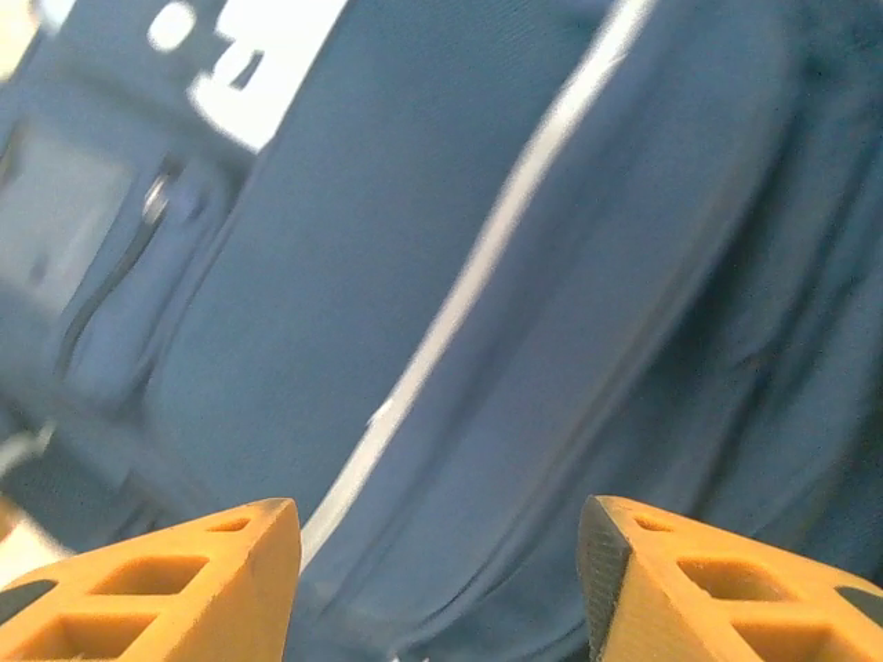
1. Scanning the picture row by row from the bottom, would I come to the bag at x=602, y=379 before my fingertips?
no
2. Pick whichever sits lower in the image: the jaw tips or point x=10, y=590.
point x=10, y=590
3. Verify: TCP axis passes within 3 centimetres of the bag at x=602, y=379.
no
